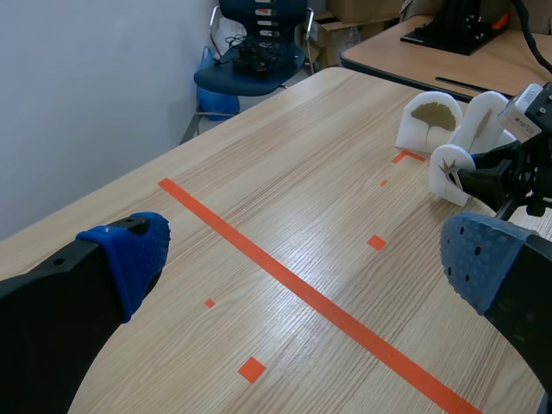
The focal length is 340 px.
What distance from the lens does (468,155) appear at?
39.8cm

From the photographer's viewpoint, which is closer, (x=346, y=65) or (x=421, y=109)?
(x=421, y=109)

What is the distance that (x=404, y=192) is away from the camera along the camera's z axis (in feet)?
1.609

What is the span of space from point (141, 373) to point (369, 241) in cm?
29.8

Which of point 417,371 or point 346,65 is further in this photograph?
point 346,65

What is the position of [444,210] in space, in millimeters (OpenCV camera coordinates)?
(226, -4, 461)

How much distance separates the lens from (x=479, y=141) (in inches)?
16.65

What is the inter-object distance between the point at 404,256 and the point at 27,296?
405mm

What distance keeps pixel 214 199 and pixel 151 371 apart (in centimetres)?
24.6

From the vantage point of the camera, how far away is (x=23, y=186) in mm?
840

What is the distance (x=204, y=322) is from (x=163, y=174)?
0.278m

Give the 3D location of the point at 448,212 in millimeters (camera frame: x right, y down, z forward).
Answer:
(229, -1, 458)

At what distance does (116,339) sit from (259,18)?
1612mm

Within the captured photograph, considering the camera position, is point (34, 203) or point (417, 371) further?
point (34, 203)

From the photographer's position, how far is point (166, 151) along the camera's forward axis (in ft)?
4.968

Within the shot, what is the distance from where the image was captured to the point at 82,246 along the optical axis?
8.3 centimetres

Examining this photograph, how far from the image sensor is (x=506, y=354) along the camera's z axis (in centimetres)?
32.6

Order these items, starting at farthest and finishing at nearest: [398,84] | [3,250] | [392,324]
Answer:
[398,84], [3,250], [392,324]

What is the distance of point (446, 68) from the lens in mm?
757

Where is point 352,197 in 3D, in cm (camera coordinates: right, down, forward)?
(10.5, -2.3, 48.9)

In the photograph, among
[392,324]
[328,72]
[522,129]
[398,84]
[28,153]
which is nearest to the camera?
[522,129]

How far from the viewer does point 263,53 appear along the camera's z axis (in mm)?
1565

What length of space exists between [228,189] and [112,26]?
90.5 cm
